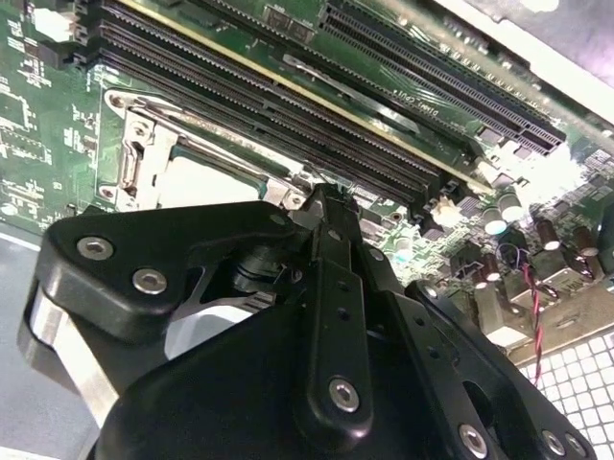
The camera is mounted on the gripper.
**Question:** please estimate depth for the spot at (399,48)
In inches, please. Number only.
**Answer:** 4.4

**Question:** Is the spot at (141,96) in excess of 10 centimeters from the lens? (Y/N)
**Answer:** Y.

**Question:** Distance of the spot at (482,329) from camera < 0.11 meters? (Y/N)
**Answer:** N.

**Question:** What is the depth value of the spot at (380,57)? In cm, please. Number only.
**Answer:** 11.4

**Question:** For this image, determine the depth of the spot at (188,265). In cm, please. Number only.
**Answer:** 8.5

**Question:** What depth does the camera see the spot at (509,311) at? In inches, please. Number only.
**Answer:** 7.0

